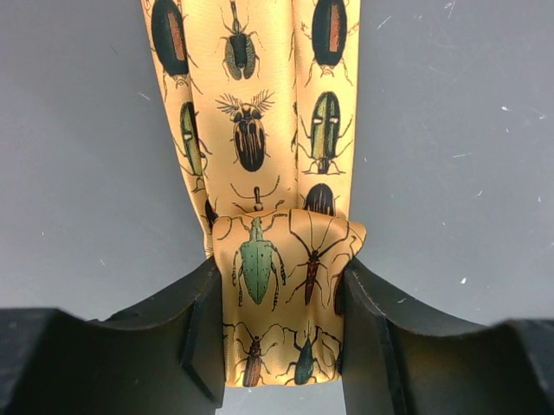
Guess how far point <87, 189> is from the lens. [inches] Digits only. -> 5.5
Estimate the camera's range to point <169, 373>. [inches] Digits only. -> 2.5
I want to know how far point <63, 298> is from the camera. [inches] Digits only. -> 6.5
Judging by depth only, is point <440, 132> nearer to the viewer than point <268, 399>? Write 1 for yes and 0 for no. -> 1
